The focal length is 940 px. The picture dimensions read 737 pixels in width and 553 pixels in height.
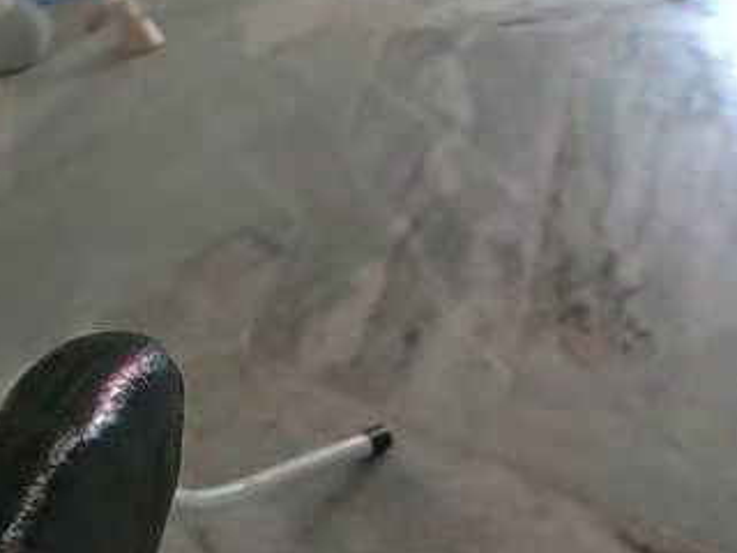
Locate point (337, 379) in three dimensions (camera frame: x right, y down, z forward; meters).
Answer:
(-0.033, 0.113, 1.017)

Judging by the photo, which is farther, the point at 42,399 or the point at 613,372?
the point at 613,372

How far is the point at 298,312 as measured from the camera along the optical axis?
1.10 meters

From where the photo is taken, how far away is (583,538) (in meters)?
0.85

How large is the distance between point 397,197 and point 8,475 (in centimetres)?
117.5

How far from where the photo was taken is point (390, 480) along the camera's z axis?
36.05 inches

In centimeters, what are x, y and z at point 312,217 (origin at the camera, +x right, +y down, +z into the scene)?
(-7.1, -7.5, 122.5)

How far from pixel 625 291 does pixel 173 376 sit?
40.08 inches

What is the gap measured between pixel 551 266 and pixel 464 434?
26.9 centimetres

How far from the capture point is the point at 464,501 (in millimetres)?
889

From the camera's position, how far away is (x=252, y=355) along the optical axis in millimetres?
1057

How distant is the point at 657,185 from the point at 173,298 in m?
0.63

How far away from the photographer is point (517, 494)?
0.89 metres

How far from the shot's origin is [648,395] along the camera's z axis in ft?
3.13

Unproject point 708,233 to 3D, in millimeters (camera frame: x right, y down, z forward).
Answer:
(418, -52, 1120)

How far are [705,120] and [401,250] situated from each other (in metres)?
0.49

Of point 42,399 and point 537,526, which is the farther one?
point 537,526

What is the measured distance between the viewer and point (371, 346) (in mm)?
1049

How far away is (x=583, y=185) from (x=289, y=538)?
0.61m

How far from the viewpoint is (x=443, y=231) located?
3.864ft
